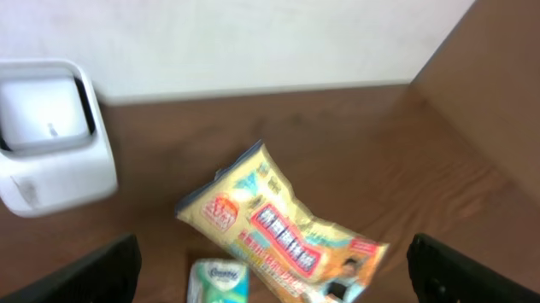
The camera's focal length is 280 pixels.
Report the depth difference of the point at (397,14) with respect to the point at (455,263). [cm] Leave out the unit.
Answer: 44
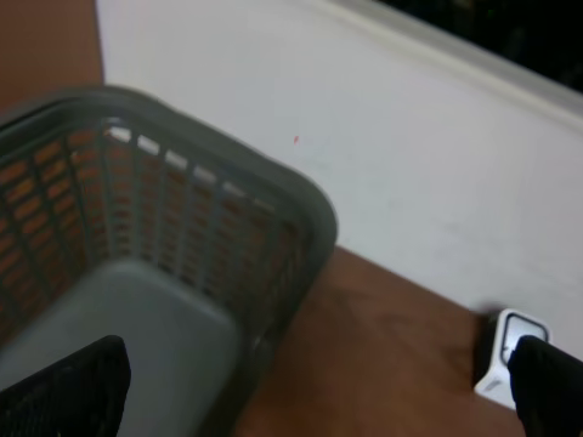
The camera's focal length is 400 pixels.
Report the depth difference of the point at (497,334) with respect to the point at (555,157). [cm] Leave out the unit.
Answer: 10
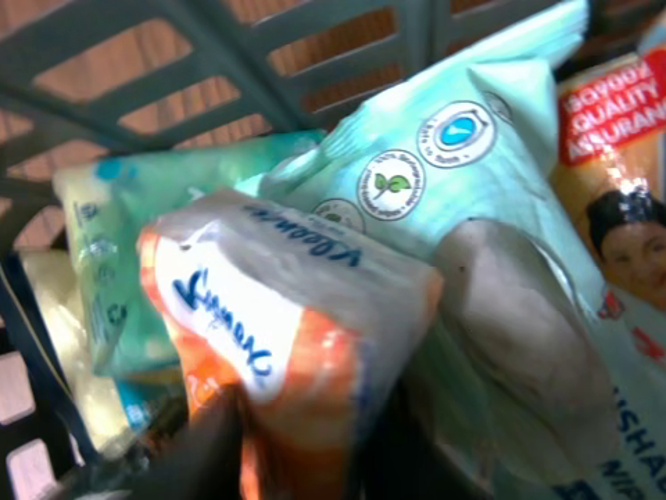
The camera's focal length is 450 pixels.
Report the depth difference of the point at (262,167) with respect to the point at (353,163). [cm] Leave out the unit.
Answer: 2
